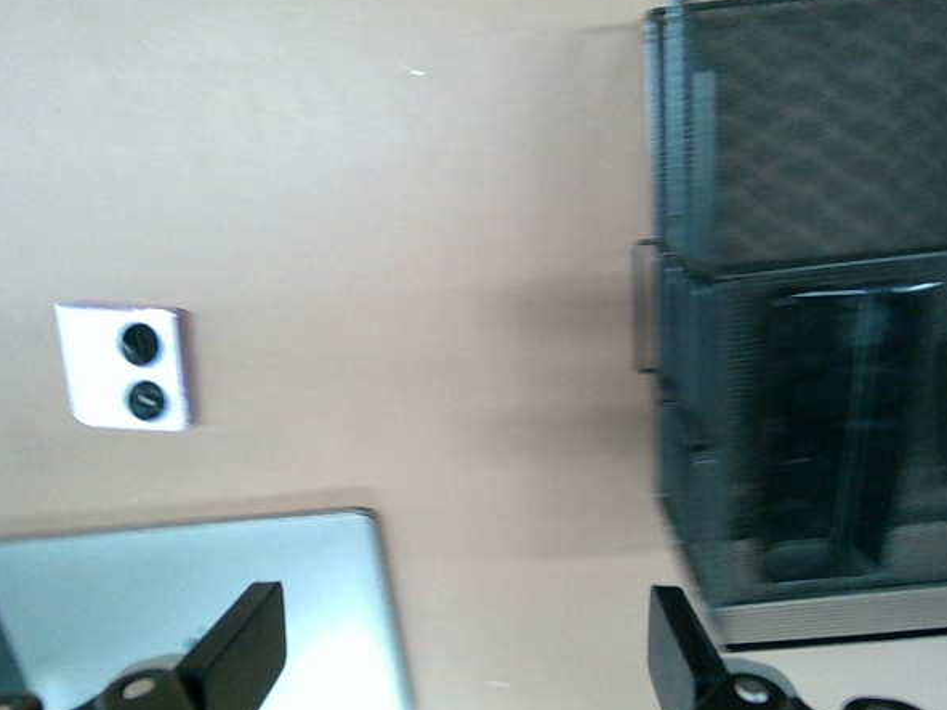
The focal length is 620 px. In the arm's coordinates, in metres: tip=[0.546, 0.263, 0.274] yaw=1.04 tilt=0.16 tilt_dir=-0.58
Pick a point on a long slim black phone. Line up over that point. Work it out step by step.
Long slim black phone: pixel (830, 430)
Spot straight below the gripper: (496, 353)
Error right in the picture ≈ 0.169 m
Error up in the picture ≈ -0.009 m
Picture right, in the arm's axes = (cos(yaw), sin(yaw)) = (cos(1.04), sin(1.04)) = (0.506, 0.862)
Picture up, in the arm's axes = (-sin(yaw), cos(yaw)) = (-0.862, 0.506)
Move = error right × picture right + error up × picture up = 0.169 × (0.506, 0.862) + (-0.009) × (-0.862, 0.506) = (0.093, 0.141) m
Target = tip + move = (0.546, 0.263) + (0.093, 0.141) = (0.639, 0.404) m
Distance to move = √(0.093² + 0.141²) = 0.169 m
Already lined up (within 0.02 m)? 0.169 ≥ 0.02, so no
